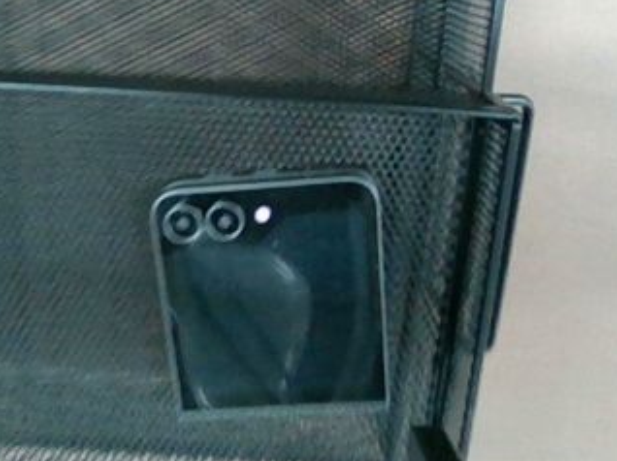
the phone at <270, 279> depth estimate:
24.2 cm
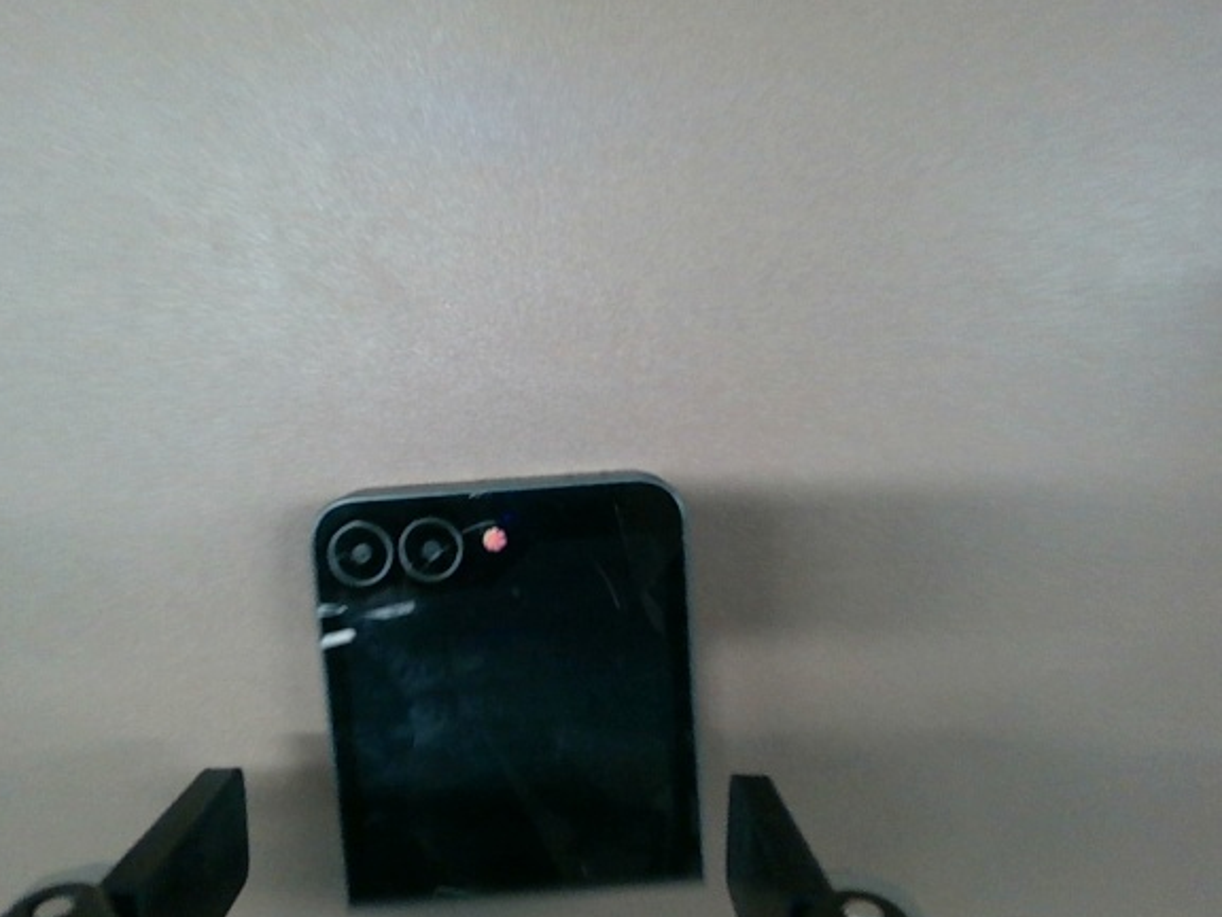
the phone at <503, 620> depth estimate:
16.0 cm
